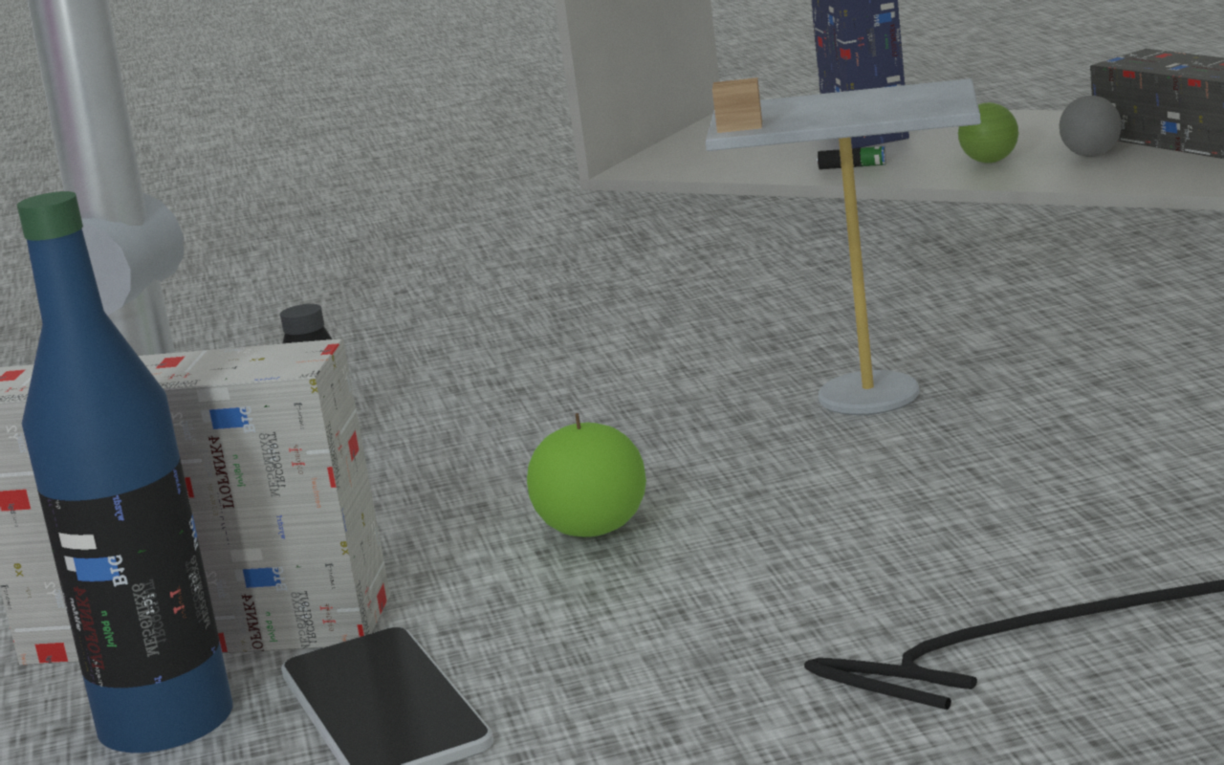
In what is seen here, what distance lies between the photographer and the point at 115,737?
44.95 inches

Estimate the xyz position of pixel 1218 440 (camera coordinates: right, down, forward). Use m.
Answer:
(0.388, 0.037, 1.344)

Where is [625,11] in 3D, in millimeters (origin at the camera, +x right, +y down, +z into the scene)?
(14, -382, 2168)

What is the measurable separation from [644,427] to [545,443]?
0.191 meters

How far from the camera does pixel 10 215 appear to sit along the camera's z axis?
236.4 cm

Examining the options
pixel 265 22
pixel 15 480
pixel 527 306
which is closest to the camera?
pixel 15 480

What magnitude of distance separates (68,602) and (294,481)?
0.473 feet

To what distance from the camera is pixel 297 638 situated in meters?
1.231

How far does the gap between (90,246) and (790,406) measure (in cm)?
49.9

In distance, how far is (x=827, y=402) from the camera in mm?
1478

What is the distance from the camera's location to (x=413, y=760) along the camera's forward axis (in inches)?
42.39

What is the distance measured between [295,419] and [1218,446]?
1.917 feet

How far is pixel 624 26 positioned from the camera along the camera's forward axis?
85.38 inches

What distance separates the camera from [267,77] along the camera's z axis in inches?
116.03

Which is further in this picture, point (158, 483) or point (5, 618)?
point (5, 618)

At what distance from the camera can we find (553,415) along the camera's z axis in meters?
1.543

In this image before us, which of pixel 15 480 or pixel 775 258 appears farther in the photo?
pixel 775 258
